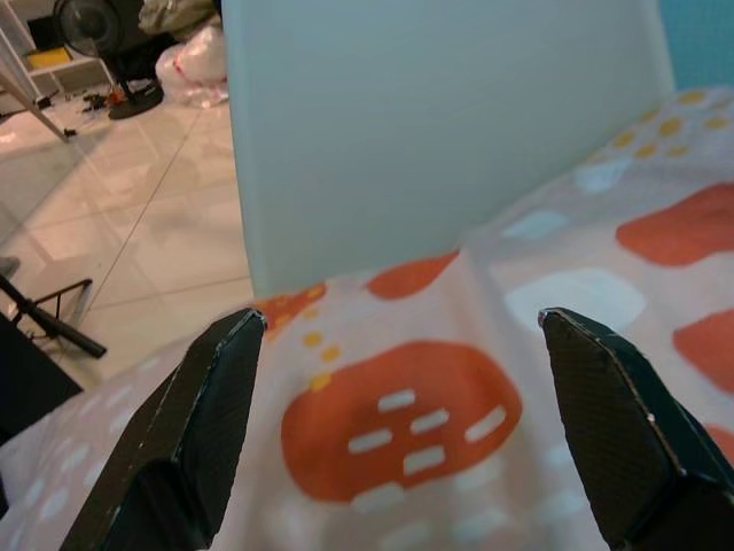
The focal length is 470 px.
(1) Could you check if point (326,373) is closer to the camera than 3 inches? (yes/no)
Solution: No.
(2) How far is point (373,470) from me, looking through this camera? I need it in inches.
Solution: 5.9
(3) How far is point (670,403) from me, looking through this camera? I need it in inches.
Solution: 2.9
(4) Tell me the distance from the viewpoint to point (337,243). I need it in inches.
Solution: 12.1
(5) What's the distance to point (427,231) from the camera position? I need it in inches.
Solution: 12.4
